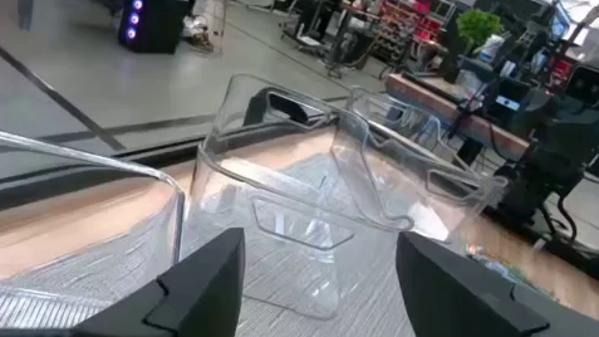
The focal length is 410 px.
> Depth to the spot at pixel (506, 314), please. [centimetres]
About 6.4 cm.
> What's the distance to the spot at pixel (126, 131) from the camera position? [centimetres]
I'd estimate 232.1 cm.
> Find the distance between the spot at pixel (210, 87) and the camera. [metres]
Close to 3.453 m.
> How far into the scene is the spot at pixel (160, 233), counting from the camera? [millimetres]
The depth is 348 mm.
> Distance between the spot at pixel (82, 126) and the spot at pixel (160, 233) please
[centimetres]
They're about 216.6 cm apart.
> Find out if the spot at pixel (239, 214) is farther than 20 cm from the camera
yes
